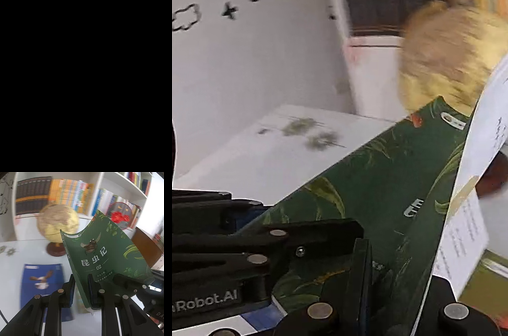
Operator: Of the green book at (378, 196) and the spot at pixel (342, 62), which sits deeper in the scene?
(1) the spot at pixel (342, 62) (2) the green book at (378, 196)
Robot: 1
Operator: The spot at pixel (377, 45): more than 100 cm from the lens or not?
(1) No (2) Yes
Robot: 1
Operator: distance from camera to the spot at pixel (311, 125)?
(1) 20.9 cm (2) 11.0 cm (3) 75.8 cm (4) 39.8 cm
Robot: 3
